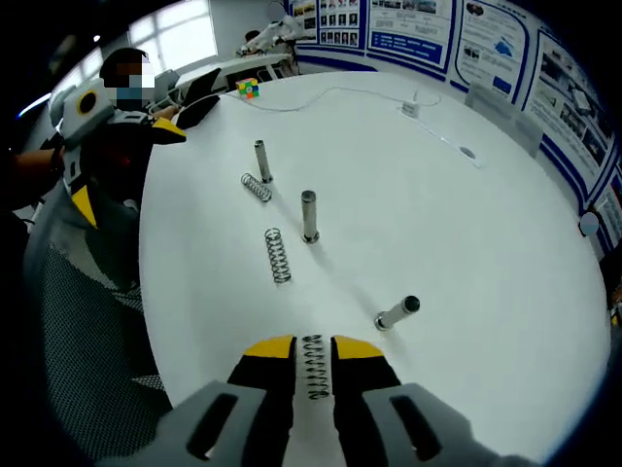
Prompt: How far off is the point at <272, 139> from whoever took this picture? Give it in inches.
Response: 12.1

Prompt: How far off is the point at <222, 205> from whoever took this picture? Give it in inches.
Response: 8.9

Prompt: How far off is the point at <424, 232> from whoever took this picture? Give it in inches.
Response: 8.0

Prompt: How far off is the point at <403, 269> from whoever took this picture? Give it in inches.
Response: 7.1

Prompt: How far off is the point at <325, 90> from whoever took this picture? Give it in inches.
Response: 18.5

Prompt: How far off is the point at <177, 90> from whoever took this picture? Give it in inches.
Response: 76.4

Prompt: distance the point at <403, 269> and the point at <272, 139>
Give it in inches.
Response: 11.0

